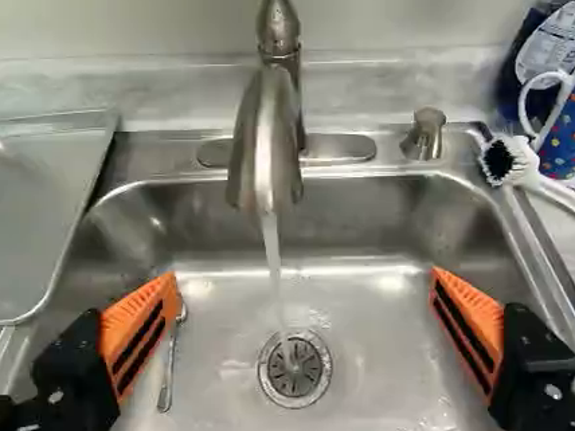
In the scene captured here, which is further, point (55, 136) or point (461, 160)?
point (55, 136)

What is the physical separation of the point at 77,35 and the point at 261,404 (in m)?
0.582

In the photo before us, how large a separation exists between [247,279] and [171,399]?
206 mm

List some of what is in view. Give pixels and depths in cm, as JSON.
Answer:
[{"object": "white handle", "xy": [528, 86], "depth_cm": 36.4}, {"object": "spoon-like utensil", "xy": [172, 359], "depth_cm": 51.5}, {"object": "faucet", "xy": [266, 144], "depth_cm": 20.4}, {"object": "drain", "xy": [298, 372], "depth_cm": 50.9}]

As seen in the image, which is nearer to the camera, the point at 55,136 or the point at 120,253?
the point at 120,253

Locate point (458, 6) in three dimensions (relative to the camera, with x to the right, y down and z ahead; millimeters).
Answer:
(227, -277, 400)

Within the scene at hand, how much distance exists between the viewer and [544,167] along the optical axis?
0.409m

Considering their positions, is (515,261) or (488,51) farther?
(488,51)

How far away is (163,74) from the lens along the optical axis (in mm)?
456

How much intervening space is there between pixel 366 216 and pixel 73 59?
19.15 inches

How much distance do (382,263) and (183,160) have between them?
1.219 ft

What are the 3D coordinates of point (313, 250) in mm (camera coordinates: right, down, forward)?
(47, 61, 563)

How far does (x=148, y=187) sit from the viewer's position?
45.5 centimetres

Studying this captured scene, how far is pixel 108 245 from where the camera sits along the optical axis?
1.445 ft

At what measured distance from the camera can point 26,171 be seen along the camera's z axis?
0.464 metres

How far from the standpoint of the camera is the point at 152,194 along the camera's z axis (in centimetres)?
46.3

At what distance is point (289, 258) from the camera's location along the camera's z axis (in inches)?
22.49

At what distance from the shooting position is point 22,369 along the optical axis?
32.6 centimetres
